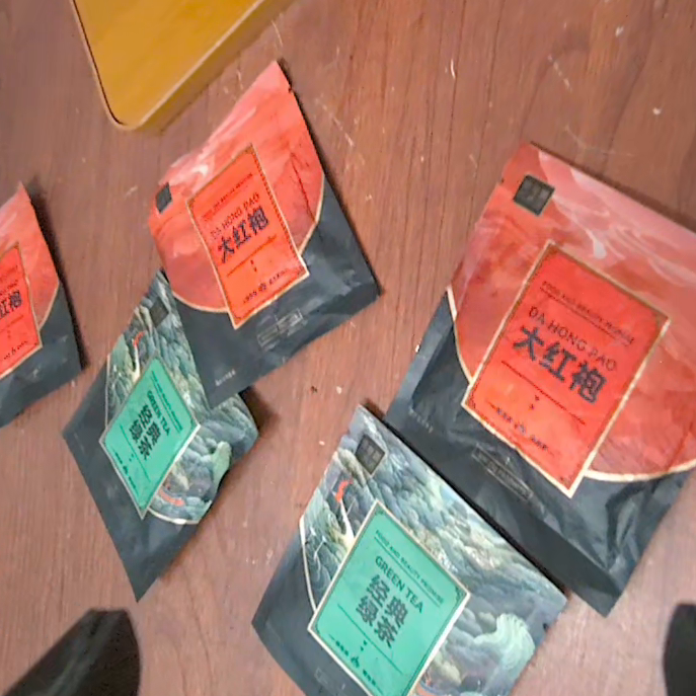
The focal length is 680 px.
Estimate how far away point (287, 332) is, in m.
0.236
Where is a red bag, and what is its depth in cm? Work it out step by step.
Location: (589, 351)
Opposite edges: (483, 513), (663, 217)
Apparent size = sqrt((663 - 483)**2 + (513 - 217)**2) = 346 px
Real size ~ 9.2 cm
Depth = focal length * real size / apparent size = 680 * 9.2 / 346 = 18.1 cm
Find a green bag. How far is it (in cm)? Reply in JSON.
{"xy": [402, 615], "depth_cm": 20.9}
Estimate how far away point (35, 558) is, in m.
0.308
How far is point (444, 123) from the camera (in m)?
0.208
